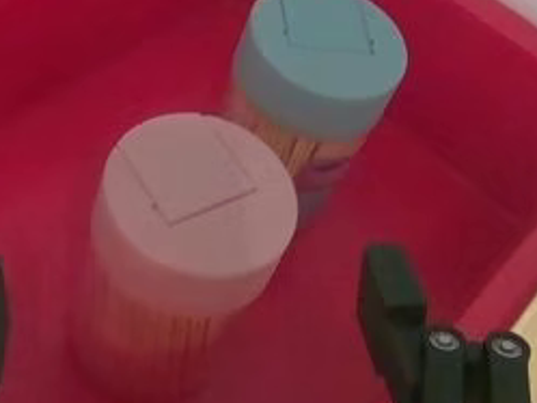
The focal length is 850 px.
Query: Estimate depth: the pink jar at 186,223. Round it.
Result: 20 centimetres
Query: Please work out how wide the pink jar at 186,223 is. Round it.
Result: 4 centimetres
